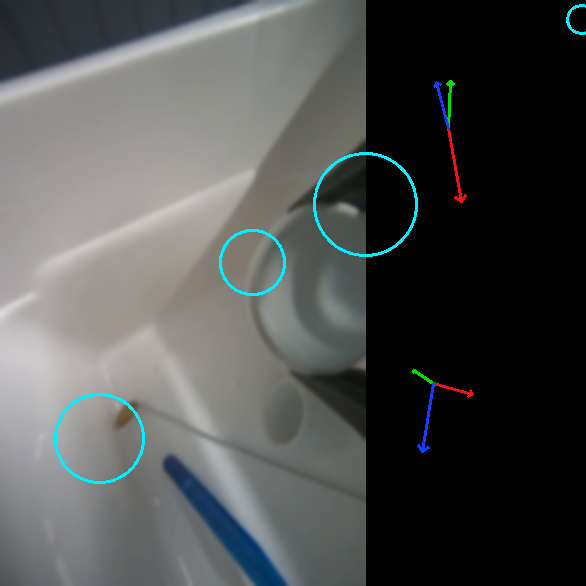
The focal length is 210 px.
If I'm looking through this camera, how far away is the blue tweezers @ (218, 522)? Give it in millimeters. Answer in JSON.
{"value_mm": 135}
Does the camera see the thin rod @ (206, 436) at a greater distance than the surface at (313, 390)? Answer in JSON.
{"value": true}
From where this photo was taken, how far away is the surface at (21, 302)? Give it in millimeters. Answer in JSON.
{"value_mm": 107}
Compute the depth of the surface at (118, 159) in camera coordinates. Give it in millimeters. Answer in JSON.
{"value_mm": 80}
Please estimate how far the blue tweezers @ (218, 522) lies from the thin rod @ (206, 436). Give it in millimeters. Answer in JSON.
{"value_mm": 47}
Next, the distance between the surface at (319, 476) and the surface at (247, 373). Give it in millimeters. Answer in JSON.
{"value_mm": 80}
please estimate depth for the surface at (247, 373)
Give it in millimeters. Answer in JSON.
{"value_mm": 179}
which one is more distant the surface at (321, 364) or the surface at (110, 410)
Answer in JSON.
{"value": "surface at (110, 410)"}
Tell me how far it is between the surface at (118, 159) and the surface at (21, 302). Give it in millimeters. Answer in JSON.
{"value_mm": 84}
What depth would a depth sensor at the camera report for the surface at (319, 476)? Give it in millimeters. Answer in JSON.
{"value_mm": 148}
